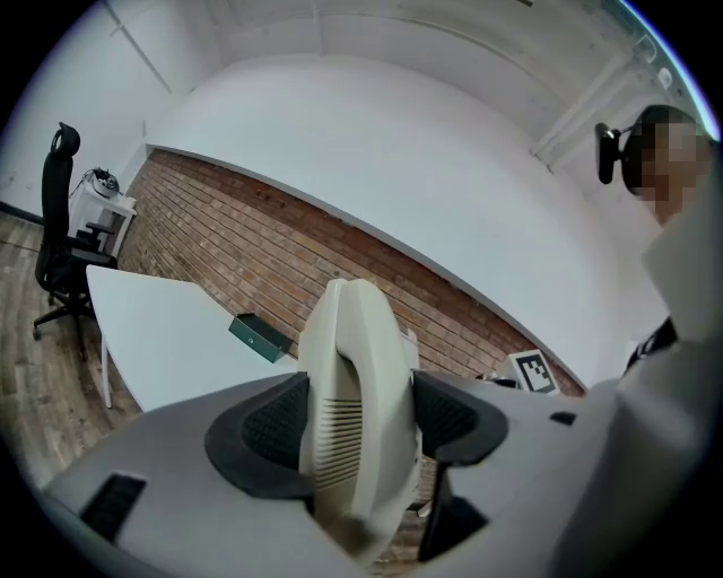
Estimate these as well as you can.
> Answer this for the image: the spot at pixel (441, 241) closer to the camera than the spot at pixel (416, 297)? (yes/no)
yes
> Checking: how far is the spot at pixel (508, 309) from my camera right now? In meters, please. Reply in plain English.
The depth is 0.656m.
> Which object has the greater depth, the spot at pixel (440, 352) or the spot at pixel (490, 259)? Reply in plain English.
That's the spot at pixel (440, 352).
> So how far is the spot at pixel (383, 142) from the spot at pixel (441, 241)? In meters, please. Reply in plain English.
They're about 0.592m apart.
